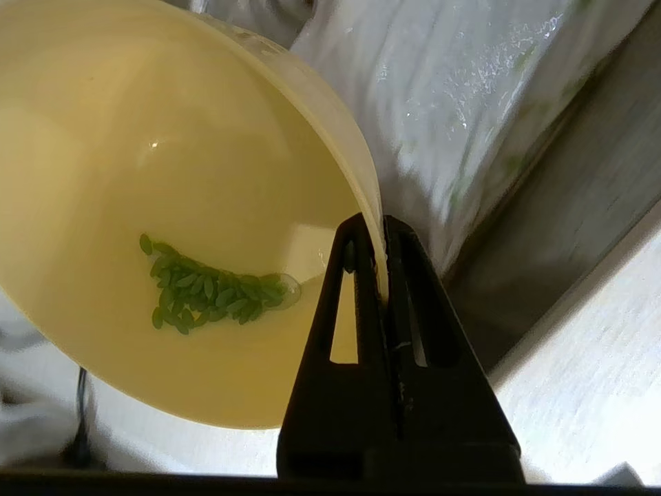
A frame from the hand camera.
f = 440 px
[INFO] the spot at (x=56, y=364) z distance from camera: 41.0cm.
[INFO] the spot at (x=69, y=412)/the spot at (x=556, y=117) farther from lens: The spot at (x=69, y=412).
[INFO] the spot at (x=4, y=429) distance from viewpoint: 46.5cm.
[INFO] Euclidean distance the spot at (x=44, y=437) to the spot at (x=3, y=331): 13.5cm.
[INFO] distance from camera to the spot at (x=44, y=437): 46.8cm.
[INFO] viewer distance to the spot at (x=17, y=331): 40.5cm.
